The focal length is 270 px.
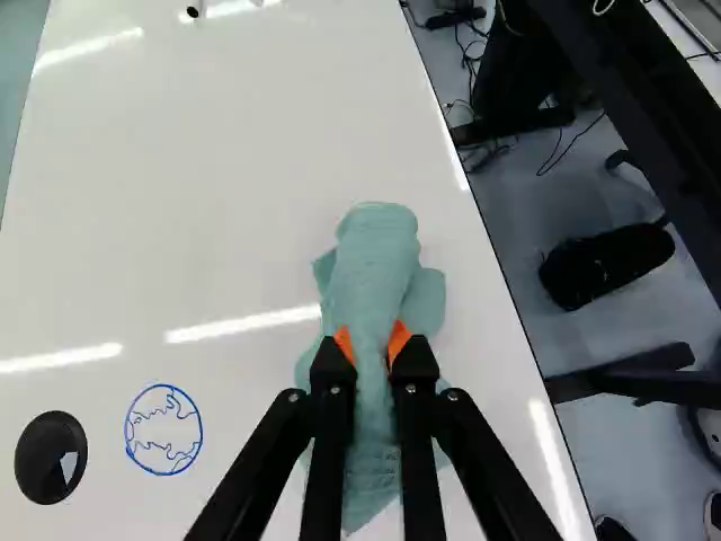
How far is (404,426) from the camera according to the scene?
4.30 inches

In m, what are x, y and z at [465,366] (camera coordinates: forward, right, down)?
(0.274, 0.096, 0.086)

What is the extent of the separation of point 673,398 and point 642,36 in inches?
32.06

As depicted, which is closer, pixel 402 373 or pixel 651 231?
pixel 402 373

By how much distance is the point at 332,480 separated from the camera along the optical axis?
3.56 inches

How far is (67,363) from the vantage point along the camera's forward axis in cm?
28.3

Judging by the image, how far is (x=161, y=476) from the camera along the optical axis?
0.835 ft

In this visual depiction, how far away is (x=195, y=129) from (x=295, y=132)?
0.136m

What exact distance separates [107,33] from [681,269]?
6.177 ft

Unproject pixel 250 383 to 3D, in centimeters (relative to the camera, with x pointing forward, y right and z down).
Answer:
(27.5, -12.4, 10.4)

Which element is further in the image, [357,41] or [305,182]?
[357,41]

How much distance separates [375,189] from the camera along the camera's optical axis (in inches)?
12.80

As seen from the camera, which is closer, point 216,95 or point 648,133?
point 216,95

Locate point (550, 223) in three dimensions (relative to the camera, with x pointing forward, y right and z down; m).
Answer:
(1.154, 0.769, -0.252)

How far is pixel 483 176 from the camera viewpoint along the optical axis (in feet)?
4.003

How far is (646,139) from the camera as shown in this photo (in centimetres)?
49.0

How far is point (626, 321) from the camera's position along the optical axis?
104.6cm

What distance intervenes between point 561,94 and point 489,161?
0.465 m

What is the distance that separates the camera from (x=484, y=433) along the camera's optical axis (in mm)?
106

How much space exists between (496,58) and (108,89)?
48.24 inches

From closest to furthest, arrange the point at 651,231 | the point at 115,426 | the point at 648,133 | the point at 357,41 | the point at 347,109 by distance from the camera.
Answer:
1. the point at 115,426
2. the point at 347,109
3. the point at 357,41
4. the point at 648,133
5. the point at 651,231

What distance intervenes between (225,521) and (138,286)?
0.322 m

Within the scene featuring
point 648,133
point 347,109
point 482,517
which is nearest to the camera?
point 482,517
